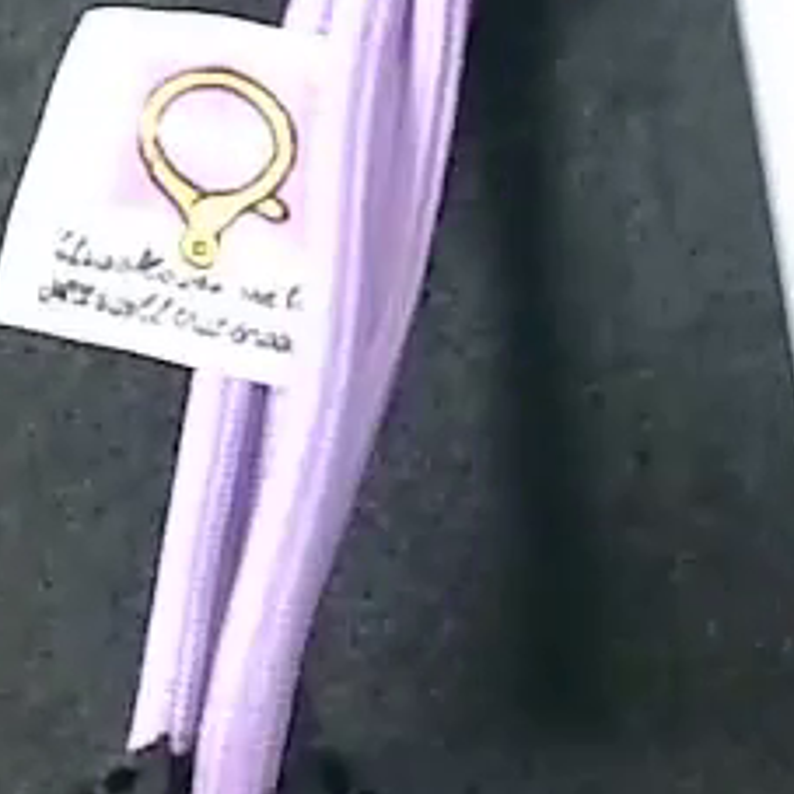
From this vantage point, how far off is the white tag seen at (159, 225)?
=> 131 mm from the camera.
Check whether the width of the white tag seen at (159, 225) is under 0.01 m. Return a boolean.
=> false
